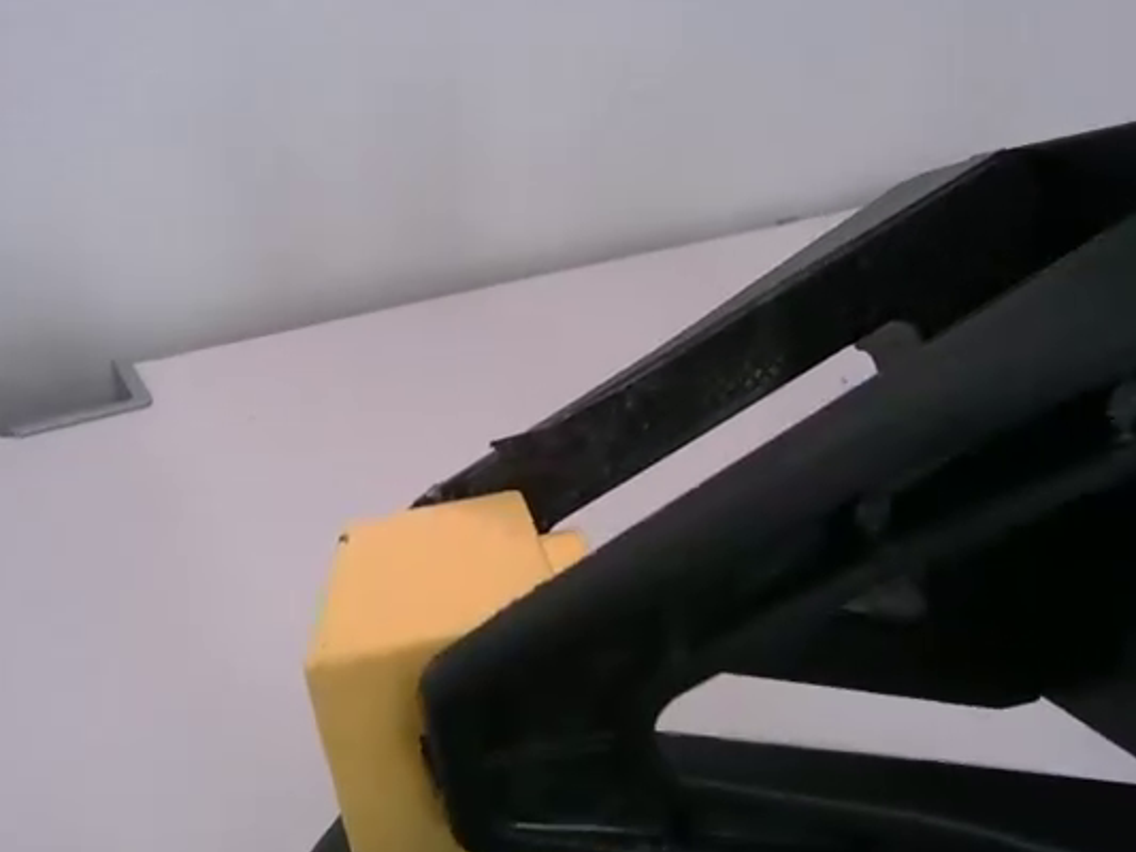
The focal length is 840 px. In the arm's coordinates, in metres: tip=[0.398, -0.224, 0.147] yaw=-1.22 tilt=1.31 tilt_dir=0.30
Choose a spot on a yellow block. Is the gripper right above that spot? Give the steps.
Yellow block: at (376, 733)
Where the gripper would land: (517, 797)
Error right in the image: about -0.017 m
Error up in the image: about -0.014 m (measured in the arm's xy plane; from this camera angle, the point appears above the landing spot)
Image right, in the arm's axes = (cos(yaw), sin(yaw)) = (cos(-1.22), sin(-1.22)) = (0.344, -0.939)
Image up, in the arm's axes = (-sin(yaw), cos(yaw)) = (0.939, 0.344)
Move = error right * image right + error up * image up = -0.017 * (0.344, -0.939) + (-0.014) * (0.939, 0.344) = (-0.019, 0.011) m
Goal = tip + move = (0.398, -0.224) + (-0.019, 0.011) = (0.379, -0.213) m
Distance to move = sqrt((-0.019)^2 + 0.011^2) = 0.022 m
Lined up (within 0.02 m)? 0.022 >= 0.02, so no
